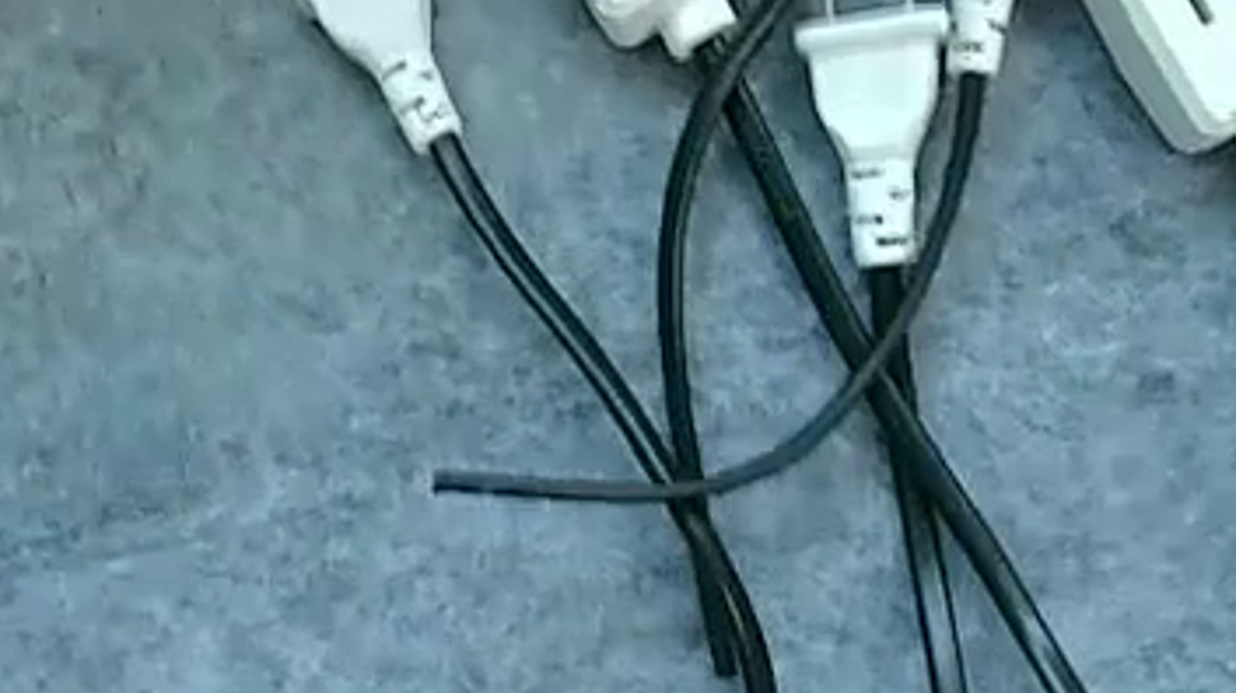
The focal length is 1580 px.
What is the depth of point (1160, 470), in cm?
25.8
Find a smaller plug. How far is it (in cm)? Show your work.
Position in the image: (877, 57)
Endpoints: (822, 115), (940, 82)
Span in the image = √((940 − 822)² + (115 − 82)²) = 123 px
Physical span ≈ 1.9 cm
Depth = focal length × physical span / span in the image = 1580 × 1.9 / 123 = 24.4 cm
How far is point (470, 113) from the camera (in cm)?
28.6
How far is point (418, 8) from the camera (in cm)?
27.9
